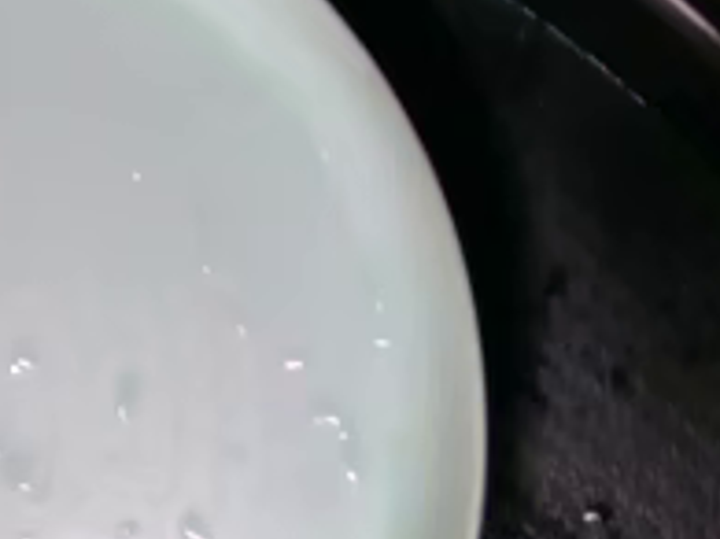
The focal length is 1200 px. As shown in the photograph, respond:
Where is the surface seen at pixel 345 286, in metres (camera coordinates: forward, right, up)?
(0.182, -0.002, -0.002)

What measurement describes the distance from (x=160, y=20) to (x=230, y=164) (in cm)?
2.5

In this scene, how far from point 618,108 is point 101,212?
0.082m

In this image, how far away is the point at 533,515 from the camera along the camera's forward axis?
0.609 feet

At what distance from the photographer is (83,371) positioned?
0.630ft

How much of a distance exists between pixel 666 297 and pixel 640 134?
2.5 centimetres

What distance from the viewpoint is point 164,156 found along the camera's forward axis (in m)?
0.188

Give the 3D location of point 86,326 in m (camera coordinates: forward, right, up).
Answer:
(0.192, -0.043, -0.009)

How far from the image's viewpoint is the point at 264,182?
0.185 meters

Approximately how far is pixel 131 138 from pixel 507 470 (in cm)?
7.8

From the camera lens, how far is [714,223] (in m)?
0.181

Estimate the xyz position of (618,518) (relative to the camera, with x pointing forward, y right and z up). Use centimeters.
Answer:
(18.3, 4.0, -3.8)

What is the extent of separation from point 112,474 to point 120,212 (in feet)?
0.135

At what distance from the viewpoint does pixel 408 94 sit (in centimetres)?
18.7

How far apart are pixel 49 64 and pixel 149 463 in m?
0.065

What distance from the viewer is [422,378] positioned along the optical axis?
0.588 feet

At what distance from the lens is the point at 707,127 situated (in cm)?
17.8

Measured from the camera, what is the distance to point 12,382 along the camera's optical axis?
0.194 meters
